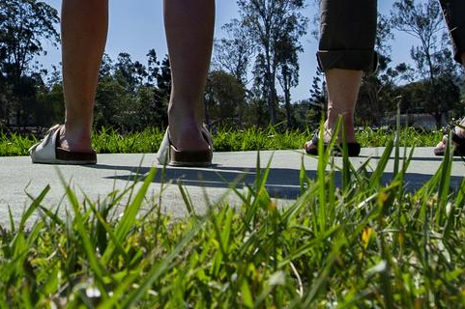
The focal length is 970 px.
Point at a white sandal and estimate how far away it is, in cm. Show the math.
Position in the image: (58, 153)
Edge pixels: (32, 146), (97, 160)
Size in pixels = √((97 − 32)² + (160 − 146)²) = 66 px
Real size ≈ 14.4 cm
Depth = focal length × real size ÷ size in pixels = 970 × 14.4 ÷ 66 = 211.6 cm
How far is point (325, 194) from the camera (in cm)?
123.4
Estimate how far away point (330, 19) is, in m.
2.232
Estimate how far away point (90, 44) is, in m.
2.047
